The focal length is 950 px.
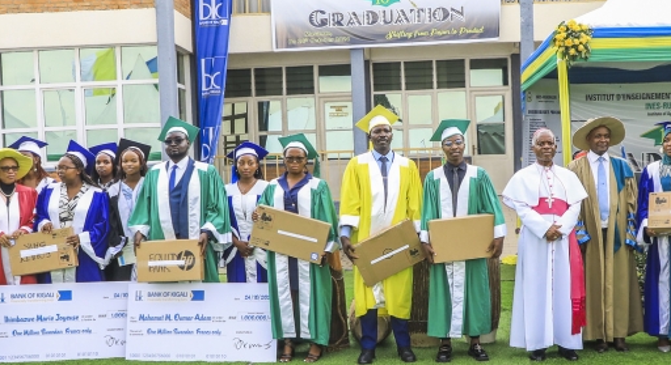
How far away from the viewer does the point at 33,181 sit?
915 cm

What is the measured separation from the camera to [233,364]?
7.58 metres

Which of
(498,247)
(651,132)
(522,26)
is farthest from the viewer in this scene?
(522,26)

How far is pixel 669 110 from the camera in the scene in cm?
1057

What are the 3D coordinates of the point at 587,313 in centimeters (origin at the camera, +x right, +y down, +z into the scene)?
(199, 104, 742)

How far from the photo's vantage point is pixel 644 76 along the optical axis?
10658 mm

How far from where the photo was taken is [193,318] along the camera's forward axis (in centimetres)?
761

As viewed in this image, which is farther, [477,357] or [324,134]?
[324,134]

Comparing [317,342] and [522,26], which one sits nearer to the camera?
[317,342]

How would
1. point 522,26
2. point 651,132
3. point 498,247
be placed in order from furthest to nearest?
point 522,26
point 651,132
point 498,247

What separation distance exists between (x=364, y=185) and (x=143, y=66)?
29.2ft

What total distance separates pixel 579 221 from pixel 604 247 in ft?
1.04

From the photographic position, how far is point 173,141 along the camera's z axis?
761cm

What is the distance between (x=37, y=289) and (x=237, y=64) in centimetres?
1155

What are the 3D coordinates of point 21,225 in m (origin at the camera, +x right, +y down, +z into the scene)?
(-2.62, 0.35, 8.16)

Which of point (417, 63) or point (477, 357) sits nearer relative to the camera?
point (477, 357)

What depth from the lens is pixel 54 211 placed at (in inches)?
317

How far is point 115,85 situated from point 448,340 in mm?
9813

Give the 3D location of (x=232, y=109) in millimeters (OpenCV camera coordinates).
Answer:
(-2058, -1484, 19223)

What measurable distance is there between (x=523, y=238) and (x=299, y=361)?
200 cm

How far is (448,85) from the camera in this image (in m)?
18.8

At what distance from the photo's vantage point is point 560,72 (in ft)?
28.0

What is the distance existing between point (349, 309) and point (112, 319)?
2307 mm
